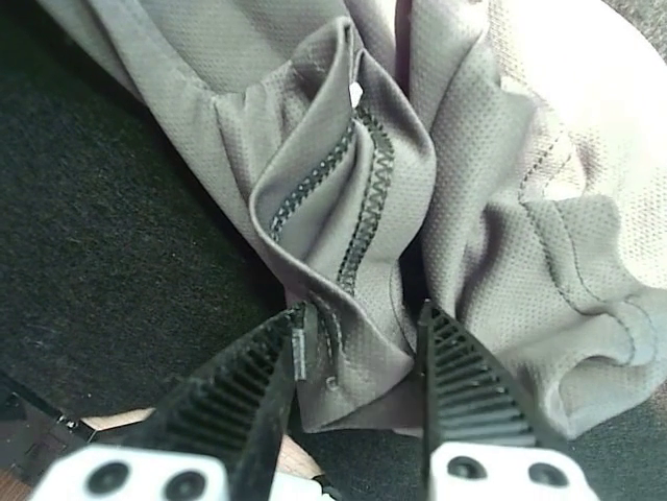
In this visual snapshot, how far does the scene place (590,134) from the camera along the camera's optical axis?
5.63 inches

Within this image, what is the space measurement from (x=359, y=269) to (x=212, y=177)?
54 mm

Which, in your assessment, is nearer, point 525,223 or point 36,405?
point 525,223

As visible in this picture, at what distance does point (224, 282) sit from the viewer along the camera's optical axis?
174 millimetres

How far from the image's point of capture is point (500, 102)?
0.420ft

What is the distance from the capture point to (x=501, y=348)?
0.482ft

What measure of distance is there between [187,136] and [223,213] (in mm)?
31

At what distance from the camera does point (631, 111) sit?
0.14 m

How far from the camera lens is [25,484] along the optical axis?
19.7cm

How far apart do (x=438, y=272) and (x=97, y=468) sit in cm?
10.4

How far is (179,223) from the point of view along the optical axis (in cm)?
16.7

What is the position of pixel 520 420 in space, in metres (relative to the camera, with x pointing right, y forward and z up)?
(0.038, 0.094, -0.035)

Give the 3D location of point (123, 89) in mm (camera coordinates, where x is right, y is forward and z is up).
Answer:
(-66, 153, 50)

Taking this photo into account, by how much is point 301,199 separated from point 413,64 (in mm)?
50

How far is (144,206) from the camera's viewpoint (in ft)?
0.54

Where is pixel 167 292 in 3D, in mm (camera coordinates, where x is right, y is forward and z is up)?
(-60, 174, -18)

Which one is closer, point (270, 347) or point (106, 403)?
point (270, 347)

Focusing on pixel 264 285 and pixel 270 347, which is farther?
pixel 264 285

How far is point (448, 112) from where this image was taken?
0.13 m

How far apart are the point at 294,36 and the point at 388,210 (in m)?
0.06

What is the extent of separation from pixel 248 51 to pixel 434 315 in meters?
0.10
